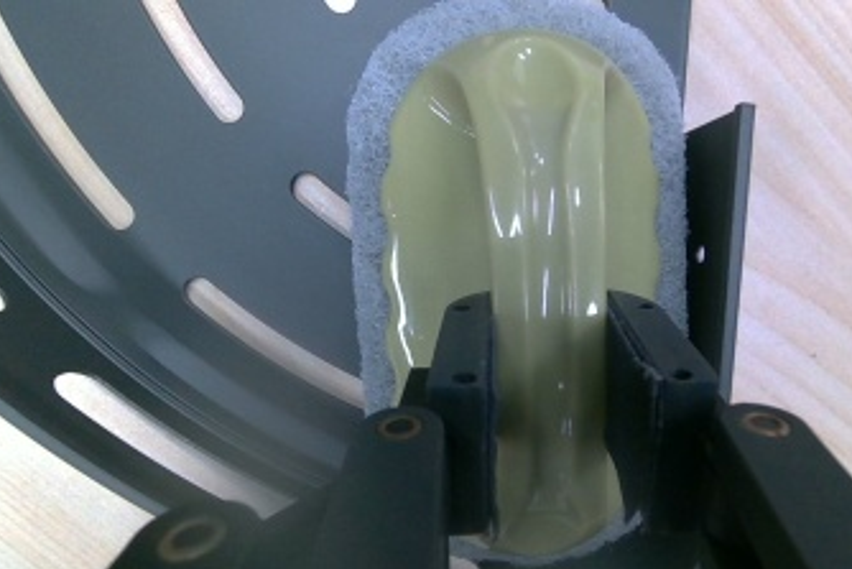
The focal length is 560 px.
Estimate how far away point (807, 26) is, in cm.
15.1
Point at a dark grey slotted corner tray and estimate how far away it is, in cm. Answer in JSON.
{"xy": [100, 320], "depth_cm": 14.7}
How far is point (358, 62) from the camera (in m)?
0.143
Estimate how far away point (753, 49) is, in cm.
15.1
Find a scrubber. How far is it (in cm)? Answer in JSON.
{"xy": [516, 136], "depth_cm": 9.1}
